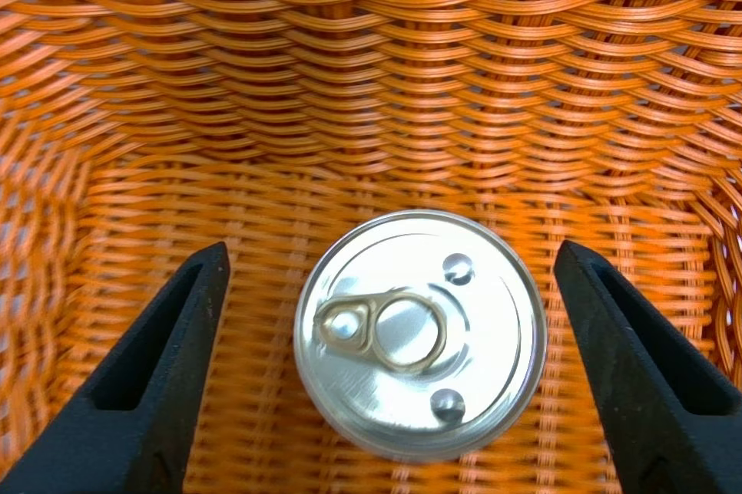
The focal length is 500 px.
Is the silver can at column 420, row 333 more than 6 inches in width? No
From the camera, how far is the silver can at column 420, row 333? 13.7 centimeters
